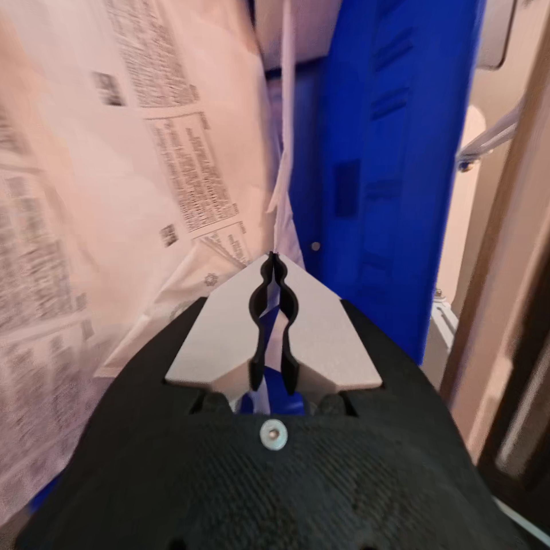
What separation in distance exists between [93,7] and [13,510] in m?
0.196

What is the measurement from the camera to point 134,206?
0.109 m

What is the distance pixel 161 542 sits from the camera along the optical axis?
0.121ft

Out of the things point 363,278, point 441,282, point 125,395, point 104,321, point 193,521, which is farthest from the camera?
point 441,282

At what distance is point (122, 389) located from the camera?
6.2 centimetres

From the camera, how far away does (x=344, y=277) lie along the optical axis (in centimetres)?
19.2

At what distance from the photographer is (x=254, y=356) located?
0.233 ft

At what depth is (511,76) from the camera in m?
0.230

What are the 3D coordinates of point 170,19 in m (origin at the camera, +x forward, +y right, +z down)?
(0.112, -0.051, -0.124)

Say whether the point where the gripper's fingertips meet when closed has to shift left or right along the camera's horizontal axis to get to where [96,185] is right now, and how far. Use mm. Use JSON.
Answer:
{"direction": "left", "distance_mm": 72}

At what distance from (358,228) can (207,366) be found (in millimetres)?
143

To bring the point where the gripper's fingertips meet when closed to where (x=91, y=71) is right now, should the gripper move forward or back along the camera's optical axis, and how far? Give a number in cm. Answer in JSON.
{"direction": "back", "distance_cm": 6.4}

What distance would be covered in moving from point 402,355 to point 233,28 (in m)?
0.187

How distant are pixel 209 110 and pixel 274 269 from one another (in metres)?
0.097

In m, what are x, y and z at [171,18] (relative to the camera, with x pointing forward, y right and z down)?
(0.112, -0.050, -0.125)

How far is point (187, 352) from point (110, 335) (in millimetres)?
59

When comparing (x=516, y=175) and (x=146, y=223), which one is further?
(x=146, y=223)

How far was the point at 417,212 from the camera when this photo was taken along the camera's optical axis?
129 millimetres

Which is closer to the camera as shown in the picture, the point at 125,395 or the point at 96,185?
the point at 125,395

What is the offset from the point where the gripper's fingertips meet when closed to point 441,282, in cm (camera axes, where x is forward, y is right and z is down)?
(11.9, 19.5, 2.3)

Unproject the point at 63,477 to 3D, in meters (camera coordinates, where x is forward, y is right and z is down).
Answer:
(0.047, -0.043, 0.041)

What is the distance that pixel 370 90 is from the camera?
5.56 inches

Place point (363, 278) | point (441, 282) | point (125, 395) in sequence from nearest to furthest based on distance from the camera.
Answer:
point (125, 395) → point (363, 278) → point (441, 282)

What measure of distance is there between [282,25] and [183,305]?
0.170 metres

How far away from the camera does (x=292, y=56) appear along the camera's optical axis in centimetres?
13.9

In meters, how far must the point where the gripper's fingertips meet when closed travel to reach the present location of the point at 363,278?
0.072

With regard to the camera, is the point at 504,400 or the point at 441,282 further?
the point at 441,282
